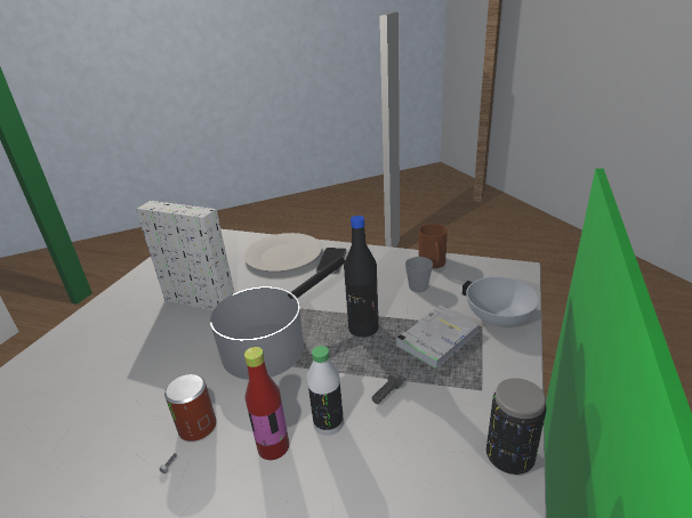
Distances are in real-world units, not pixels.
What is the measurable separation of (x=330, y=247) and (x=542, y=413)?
3.067 ft

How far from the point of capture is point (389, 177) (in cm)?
288.6

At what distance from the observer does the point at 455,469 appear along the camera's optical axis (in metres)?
0.82

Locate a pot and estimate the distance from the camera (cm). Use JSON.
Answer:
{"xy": [263, 321], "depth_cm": 120.7}

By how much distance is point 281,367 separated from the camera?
1.05 m

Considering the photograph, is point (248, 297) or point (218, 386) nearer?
point (218, 386)

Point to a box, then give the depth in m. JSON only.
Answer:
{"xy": [187, 253], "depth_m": 1.212}

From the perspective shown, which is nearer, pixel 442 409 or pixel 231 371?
pixel 442 409

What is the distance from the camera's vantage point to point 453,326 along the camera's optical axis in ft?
3.68

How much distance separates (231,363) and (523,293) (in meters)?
0.73

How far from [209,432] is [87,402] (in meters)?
0.31

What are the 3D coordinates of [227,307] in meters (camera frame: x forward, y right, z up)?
(1.138, -0.281, -0.117)

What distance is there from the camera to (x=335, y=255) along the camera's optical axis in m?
1.49

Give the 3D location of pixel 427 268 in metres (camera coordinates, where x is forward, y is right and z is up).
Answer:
(1.310, 0.228, -0.028)

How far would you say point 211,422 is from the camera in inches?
36.39

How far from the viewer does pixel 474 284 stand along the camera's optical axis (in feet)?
3.98

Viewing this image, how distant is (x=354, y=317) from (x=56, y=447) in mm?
651

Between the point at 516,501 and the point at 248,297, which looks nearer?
the point at 516,501

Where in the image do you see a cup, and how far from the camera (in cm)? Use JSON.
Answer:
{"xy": [418, 277], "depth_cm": 126.7}

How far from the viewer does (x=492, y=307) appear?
3.977 ft

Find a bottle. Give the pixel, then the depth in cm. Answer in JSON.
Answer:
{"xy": [361, 283], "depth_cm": 107.2}
